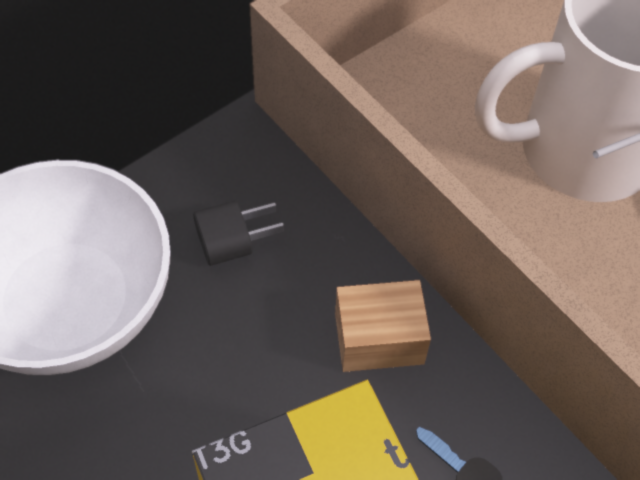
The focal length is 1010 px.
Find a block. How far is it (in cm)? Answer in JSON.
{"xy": [382, 325], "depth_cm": 46.2}
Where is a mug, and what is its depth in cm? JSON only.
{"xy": [577, 101], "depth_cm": 47.7}
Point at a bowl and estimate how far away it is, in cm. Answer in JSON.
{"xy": [75, 265], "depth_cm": 50.1}
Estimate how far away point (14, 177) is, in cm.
48.6
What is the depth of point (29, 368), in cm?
43.4
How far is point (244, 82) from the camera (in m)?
0.99
